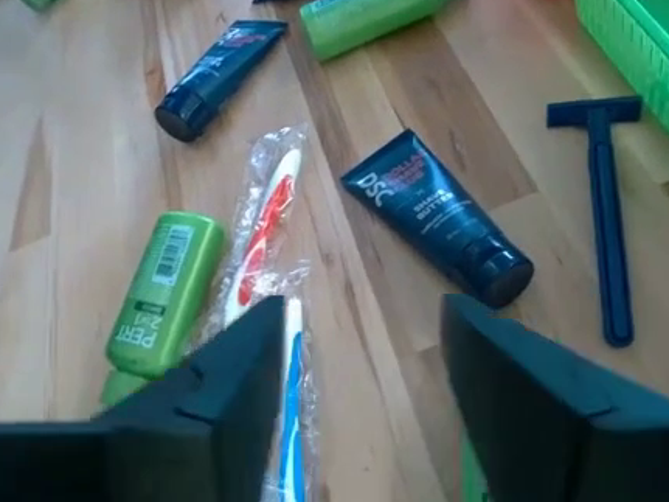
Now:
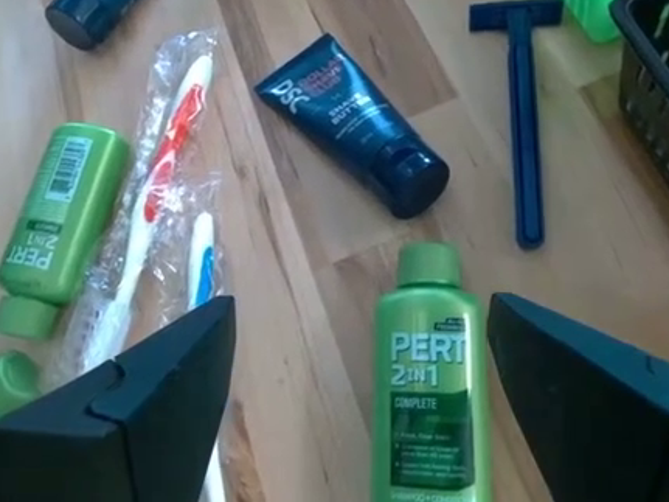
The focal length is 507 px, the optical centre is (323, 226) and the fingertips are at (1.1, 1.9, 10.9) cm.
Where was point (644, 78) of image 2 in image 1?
out of view
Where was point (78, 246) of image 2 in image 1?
[178, 327]
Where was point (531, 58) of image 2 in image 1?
[612, 156]
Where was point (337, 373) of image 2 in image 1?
[423, 465]
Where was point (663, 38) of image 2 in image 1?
out of view
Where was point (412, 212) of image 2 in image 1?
[495, 306]
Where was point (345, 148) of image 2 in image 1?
[430, 243]
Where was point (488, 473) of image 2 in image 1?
out of view
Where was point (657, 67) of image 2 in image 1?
out of view
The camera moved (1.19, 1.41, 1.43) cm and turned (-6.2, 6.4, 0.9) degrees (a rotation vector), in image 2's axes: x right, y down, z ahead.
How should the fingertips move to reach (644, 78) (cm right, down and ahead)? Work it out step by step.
Match in image 1: out of view, so can't triangulate
Estimated depth ≈ 16.1 cm
Right of the camera = (x - centre x) · depth / focal length = (644 - 323) · 16.1 / 507 = 10.2 cm
Down from the camera = (y - centre y) · depth / focal length = (78 - 226) · 16.1 / 507 = -4.7 cm
Offset = (right, down, depth) - fingertips = (10.2, -4.7, 16.1) - (1.1, 1.9, 10.9) = (9.1, -6.6, 5.2) cm
Between the fingers? no
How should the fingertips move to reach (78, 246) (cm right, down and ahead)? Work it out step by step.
Match in image 1: (178, 327)
Lens distortion: small
Corrected for the turn = (178, 327) rotated by (6.2, -6.4, -0.9) degrees = (119, 276)
Shift in x = 119 - 78 = 41 px
Pixels from centre = 119 - 323 = -204 px
Depth = (focal length · move right - pixels from centre · move ahead) / shift = (507 · 1.19 - (-204) · 1.43) / 41 = (603.33 - (-291.72)) / 41 = 895.05 / 41 = 21.8 cm
Right of the camera = (x - centre x) · depth / focal length = (78 - 323) · 21.8 / 507 = -10.5 cm
Down from the camera = (y - centre y) · depth / focal length = (246 - 226) · 21.8 / 507 = 0.9 cm
Offset = (right, down, depth) - fingertips = (-10.5, 0.9, 21.8) - (1.1, 1.9, 10.9) = (-11.6, -1.0, 10.9) cm
Between the fingers? no
